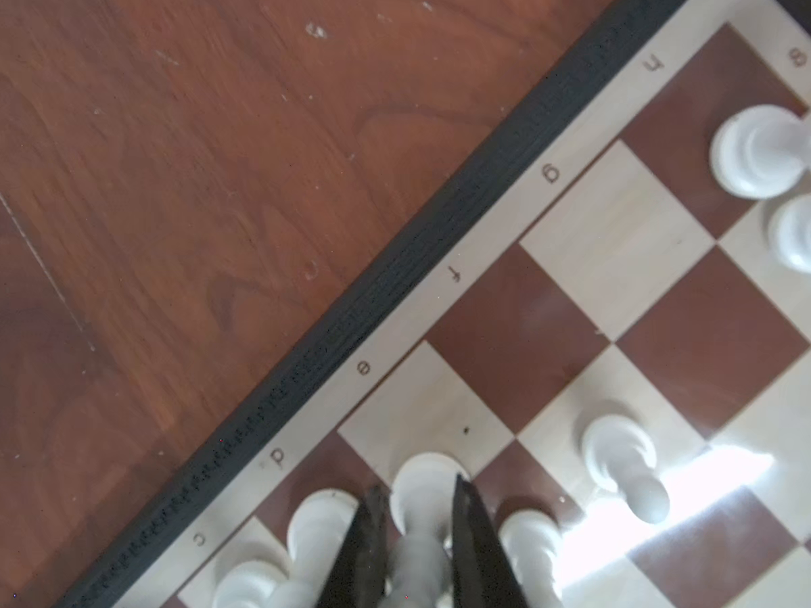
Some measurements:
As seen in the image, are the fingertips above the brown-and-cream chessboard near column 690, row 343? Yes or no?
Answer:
no
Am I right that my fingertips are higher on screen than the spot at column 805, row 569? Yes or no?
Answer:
yes
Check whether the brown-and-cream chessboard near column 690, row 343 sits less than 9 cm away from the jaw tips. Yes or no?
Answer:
yes
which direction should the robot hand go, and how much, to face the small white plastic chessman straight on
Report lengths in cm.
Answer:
0.1 cm right and 0.9 cm down
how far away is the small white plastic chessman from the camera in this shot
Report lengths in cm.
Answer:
10.2 cm
